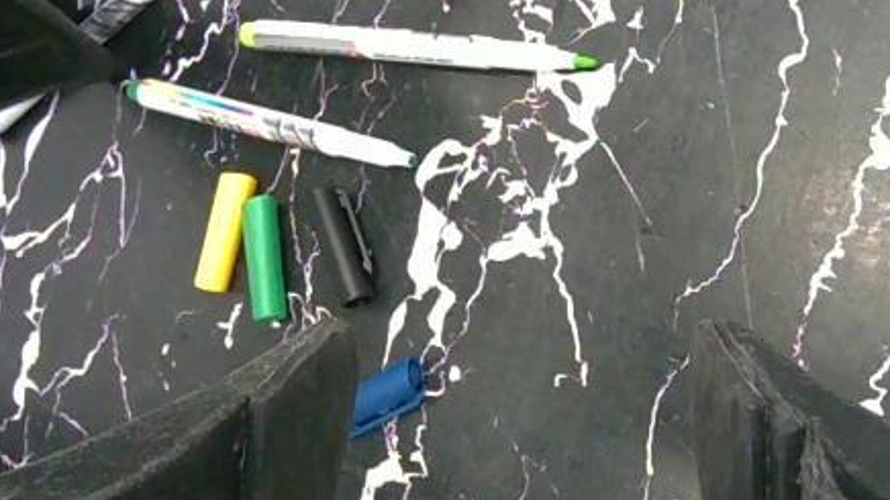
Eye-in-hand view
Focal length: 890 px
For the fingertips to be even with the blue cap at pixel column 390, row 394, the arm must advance 2 inches.
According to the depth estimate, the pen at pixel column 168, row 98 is 13 inches from the camera.
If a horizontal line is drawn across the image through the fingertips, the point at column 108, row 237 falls above it.
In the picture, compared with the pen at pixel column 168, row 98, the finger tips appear lower.
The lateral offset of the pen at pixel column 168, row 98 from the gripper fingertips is 5 inches to the left.
